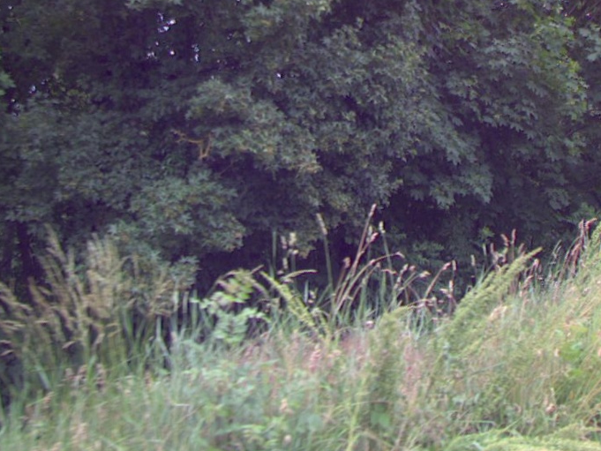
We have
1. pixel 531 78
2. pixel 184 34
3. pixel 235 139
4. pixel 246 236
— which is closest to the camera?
pixel 235 139

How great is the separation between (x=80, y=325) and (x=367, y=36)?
3.93 metres

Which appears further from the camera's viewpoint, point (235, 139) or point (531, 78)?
point (531, 78)

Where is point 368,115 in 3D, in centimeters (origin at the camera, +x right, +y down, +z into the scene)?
(60, -94, 772)

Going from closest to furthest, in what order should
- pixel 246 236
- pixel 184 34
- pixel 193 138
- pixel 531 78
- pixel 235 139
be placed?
1. pixel 235 139
2. pixel 193 138
3. pixel 184 34
4. pixel 246 236
5. pixel 531 78

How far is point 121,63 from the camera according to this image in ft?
27.3

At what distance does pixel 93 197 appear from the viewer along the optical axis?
298 inches

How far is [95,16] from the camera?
7.42 metres

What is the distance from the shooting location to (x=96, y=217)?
799 centimetres

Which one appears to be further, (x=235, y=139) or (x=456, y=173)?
(x=456, y=173)

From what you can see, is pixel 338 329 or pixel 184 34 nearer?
pixel 184 34

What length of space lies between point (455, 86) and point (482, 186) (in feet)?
4.27

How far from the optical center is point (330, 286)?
11.4m

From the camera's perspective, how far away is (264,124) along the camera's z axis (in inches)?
267

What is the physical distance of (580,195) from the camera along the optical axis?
1308 centimetres

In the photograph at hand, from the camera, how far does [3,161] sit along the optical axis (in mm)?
7679

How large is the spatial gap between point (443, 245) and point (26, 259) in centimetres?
561

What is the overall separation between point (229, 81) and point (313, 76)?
2.89 feet

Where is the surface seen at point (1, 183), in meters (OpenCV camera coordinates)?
(-2.59, -0.35, 7.49)

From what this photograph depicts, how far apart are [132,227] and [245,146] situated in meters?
1.34

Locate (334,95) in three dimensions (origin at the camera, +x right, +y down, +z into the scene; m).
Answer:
(0.28, -1.06, 7.35)

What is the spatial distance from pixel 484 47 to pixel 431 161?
58.8 inches

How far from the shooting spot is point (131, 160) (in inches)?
311
